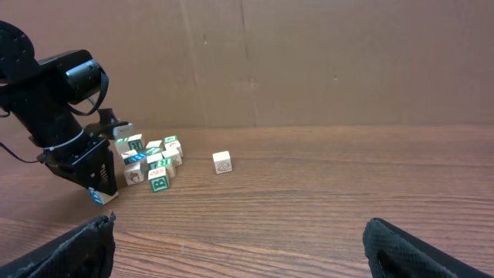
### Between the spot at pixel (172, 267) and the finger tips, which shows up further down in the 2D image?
the spot at pixel (172, 267)

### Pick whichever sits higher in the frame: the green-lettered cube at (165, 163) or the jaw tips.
the green-lettered cube at (165, 163)

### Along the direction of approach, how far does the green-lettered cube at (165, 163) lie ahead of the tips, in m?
0.339 m

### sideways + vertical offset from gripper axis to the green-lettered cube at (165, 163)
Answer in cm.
left 15.3 cm, then down 17.0 cm

